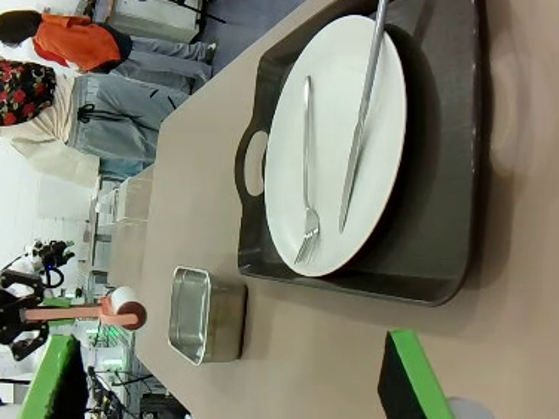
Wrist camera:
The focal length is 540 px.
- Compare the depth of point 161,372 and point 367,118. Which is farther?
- point 161,372
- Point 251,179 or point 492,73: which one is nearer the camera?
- point 492,73
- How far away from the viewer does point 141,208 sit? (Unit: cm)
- 217.2 centimetres
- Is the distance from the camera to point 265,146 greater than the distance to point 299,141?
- yes
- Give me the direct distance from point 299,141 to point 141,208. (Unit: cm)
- 169.1 centimetres
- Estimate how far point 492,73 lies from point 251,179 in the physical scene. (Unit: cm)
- 41.5 centimetres
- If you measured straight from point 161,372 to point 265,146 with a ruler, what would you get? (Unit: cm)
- 56.5 centimetres
